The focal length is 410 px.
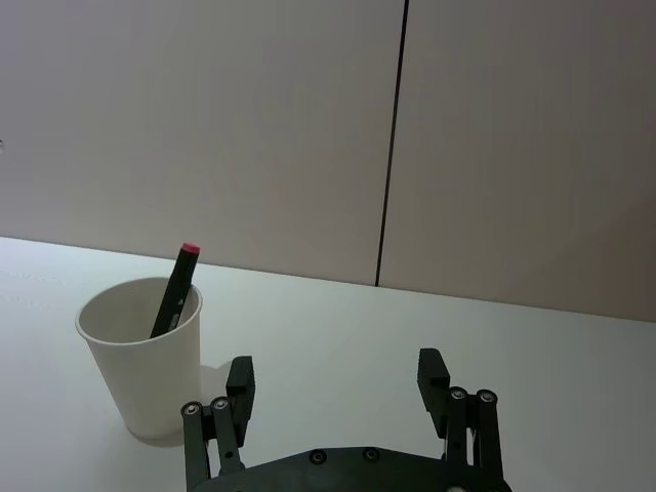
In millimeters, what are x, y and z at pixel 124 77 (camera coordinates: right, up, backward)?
(-242, 204, -483)

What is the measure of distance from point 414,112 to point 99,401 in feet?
1.421

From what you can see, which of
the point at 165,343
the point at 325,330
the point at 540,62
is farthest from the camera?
the point at 325,330

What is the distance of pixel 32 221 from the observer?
611 mm

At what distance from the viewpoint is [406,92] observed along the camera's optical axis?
43.8cm

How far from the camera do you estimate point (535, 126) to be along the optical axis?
0.426 meters

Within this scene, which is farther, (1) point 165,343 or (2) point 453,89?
(2) point 453,89

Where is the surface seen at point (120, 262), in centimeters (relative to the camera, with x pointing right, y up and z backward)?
(-29.9, -2.4, -58.7)

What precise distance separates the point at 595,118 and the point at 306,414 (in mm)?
412

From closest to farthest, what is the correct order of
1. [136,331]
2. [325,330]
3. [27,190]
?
[136,331] → [325,330] → [27,190]

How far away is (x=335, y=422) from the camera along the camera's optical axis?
1.209ft

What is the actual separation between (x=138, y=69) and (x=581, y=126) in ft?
1.636

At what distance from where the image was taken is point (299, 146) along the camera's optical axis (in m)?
0.488

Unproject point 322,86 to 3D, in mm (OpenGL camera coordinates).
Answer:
(-3, 179, -450)

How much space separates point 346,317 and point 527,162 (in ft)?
0.900

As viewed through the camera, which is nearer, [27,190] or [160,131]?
[160,131]

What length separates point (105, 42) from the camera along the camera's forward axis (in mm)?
467

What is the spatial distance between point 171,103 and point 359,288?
337mm

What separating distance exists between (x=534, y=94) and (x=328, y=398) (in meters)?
0.371

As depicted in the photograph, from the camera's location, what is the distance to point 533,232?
0.483 m

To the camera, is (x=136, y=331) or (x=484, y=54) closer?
(x=136, y=331)

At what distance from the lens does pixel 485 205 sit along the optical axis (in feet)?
1.574

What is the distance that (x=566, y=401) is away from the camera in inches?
15.90
